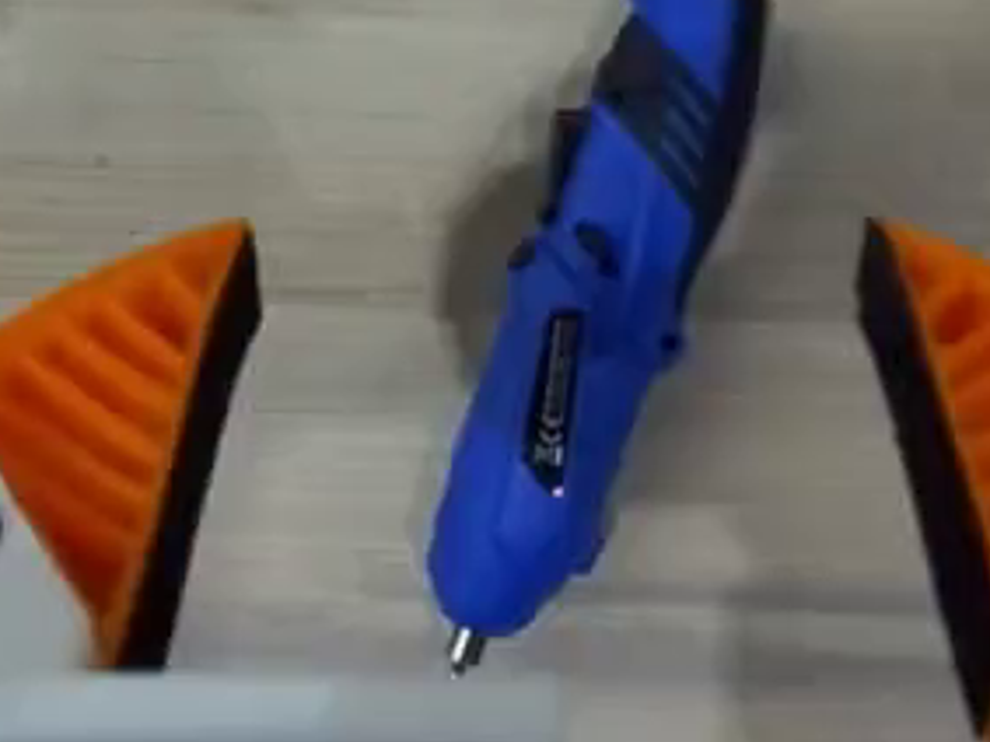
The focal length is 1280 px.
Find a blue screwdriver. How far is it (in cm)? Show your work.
Pixel: (606, 309)
Edges: (509, 286), (677, 345)
Size in the image = √((677 − 509)² + (345 − 286)²) = 178 px
Actual size ≈ 5.2 cm
Depth = focal length × actual size ÷ size in the image = 1280 × 5.2 ÷ 178 = 37.4 cm
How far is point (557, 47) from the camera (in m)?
0.397
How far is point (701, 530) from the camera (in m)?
0.396
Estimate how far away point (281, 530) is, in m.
0.402
